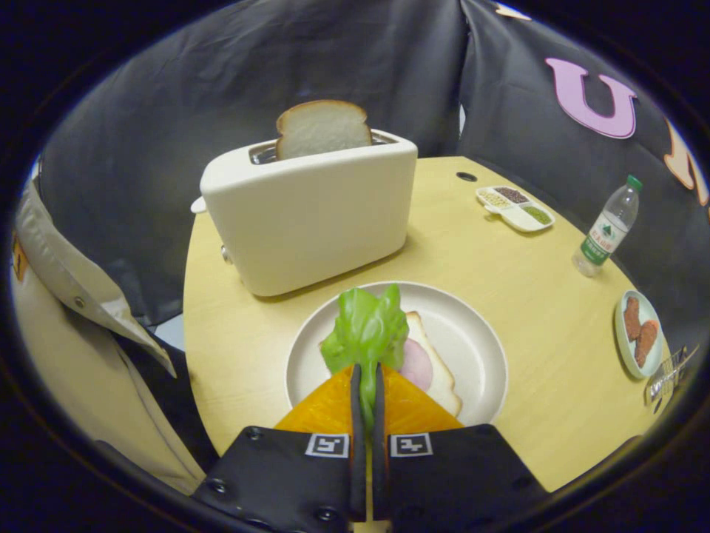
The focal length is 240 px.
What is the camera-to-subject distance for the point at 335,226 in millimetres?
233

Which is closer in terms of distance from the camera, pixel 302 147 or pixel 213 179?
pixel 213 179

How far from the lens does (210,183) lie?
158 millimetres

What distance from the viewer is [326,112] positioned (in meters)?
0.18

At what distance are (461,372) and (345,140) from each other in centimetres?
28.2

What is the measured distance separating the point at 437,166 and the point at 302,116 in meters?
0.50

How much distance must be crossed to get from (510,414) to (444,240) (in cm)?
29.3

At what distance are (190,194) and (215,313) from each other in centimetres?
64.2

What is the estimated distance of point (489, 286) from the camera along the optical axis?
0.953 ft

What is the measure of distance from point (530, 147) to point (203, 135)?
0.96 m

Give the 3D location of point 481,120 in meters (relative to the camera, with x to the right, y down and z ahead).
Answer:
(0.397, -0.556, 0.568)

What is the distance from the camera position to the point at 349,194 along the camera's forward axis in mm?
211

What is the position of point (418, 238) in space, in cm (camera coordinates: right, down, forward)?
(9.6, -4.9, 35.7)

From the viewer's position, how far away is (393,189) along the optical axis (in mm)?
230

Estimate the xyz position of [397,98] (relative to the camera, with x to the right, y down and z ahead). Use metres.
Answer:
(0.121, -0.625, 0.588)

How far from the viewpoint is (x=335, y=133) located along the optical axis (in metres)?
0.20

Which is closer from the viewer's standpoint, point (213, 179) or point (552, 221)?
point (213, 179)

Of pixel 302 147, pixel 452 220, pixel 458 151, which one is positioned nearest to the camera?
pixel 302 147

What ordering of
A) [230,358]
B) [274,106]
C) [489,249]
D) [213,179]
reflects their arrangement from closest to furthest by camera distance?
[213,179] → [230,358] → [489,249] → [274,106]

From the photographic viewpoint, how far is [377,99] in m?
0.59

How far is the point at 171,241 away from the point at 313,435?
100.1 centimetres

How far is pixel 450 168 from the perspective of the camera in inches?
22.19

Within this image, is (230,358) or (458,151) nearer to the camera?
(230,358)
